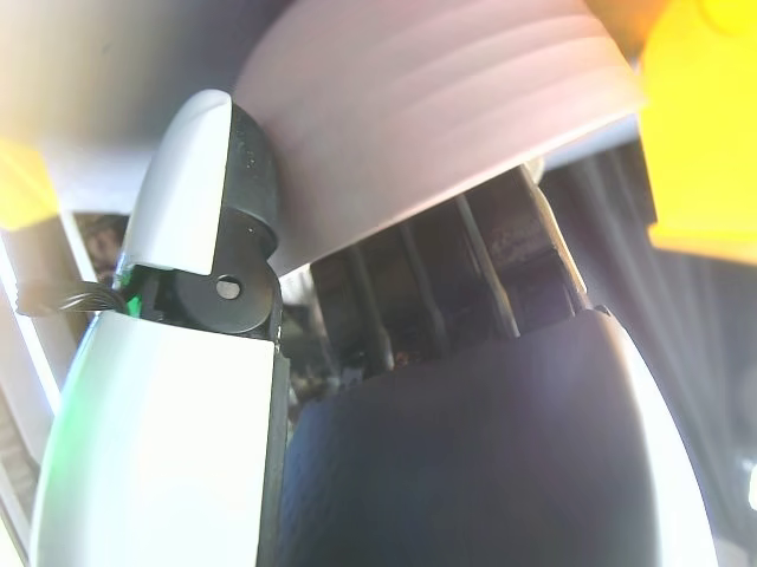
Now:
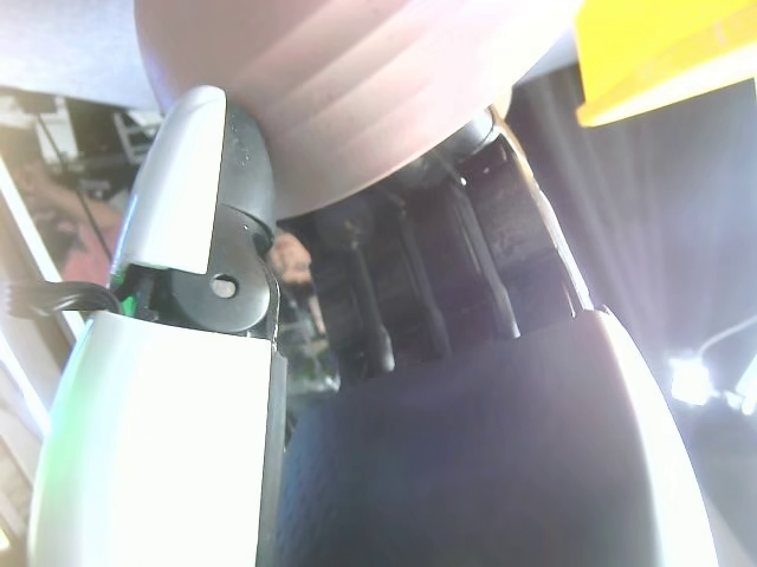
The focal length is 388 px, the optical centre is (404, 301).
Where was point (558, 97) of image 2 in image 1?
[603, 174]
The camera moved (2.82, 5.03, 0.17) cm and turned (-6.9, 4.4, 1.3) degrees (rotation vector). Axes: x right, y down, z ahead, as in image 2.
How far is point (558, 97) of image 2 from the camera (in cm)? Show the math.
In image 1: (603, 174)
Lens distortion: small
With the camera's turn undone = (603, 174) rotated by (6.9, -4.4, -1.3) degrees = (572, 121)
Parallax in y = 121 − 97 = 24 px
Pixels from centre = 121 − 301 = -180 px
Depth = (focal length × move down − pixels from centre × move ahead) / parallax = (388 × 5.03 − (-180) × 0.17) / 24 = (1951.64 − (-30.6)) / 24 = 1982.24 / 24 = 82.6 cm
